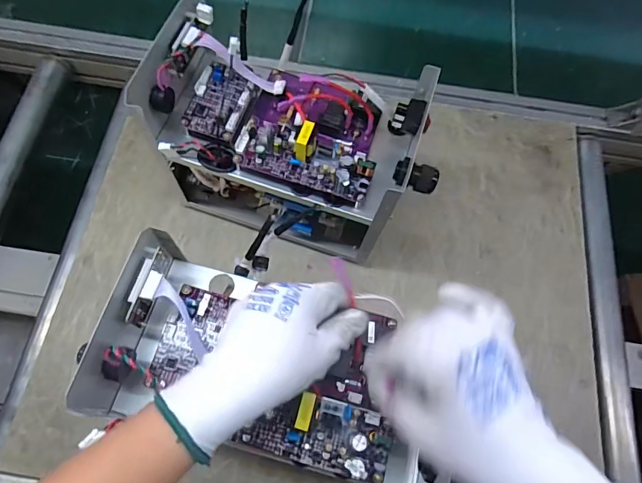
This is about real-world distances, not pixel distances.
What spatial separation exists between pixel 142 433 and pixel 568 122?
0.743 metres

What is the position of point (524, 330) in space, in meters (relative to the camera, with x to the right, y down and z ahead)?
(0.269, 0.117, 0.560)

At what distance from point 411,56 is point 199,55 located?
15.52 inches

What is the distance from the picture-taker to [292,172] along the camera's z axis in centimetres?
44.0

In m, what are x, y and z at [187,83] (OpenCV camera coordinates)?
(-0.158, -0.187, 0.501)

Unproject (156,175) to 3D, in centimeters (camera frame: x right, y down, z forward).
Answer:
(-23.5, -9.4, 59.9)

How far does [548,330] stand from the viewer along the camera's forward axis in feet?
1.845

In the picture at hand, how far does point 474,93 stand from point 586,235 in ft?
0.940

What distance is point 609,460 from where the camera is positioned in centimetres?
53.1

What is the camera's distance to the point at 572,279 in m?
0.588

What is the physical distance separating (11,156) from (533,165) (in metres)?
0.803

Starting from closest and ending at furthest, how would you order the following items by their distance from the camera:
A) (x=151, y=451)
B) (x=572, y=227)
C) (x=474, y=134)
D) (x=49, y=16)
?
(x=151, y=451)
(x=572, y=227)
(x=474, y=134)
(x=49, y=16)

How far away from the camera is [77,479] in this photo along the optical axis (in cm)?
22.6

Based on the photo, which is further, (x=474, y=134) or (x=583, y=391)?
(x=474, y=134)

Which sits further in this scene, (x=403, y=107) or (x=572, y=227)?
(x=572, y=227)

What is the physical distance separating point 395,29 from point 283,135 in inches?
17.98

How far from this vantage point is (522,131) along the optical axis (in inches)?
26.83

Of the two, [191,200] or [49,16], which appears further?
[49,16]

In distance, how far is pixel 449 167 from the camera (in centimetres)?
65.7

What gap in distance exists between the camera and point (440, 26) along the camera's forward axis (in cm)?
78.1

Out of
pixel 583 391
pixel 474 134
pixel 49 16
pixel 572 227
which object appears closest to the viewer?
pixel 583 391

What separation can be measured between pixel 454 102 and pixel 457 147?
8.7 cm

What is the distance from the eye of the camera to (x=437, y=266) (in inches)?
23.31
